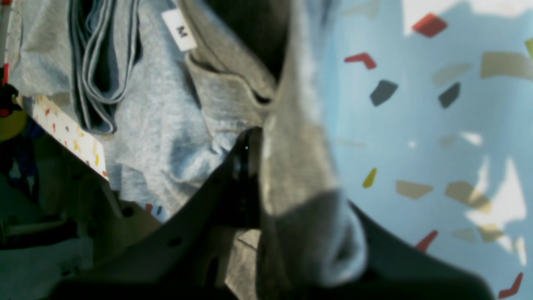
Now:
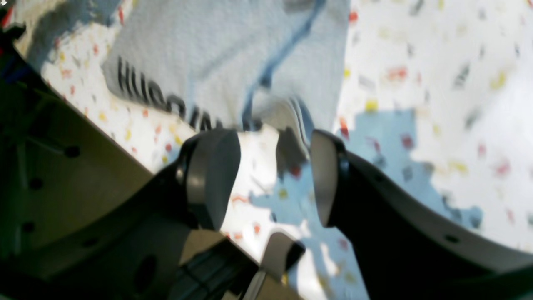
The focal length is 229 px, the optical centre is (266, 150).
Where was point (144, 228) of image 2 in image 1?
on the gripper
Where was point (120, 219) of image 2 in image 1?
on the gripper
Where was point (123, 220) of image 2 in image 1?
on the gripper
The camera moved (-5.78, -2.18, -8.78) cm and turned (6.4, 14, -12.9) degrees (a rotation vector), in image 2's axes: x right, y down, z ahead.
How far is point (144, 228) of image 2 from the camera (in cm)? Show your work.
Match in image 1: it moves with the camera, so can't triangulate
Depth by eye ≈ 6.3 cm
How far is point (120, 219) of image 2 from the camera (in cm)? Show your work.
Match in image 1: it moves with the camera, so can't triangulate
Depth by eye ≈ 6.2 cm
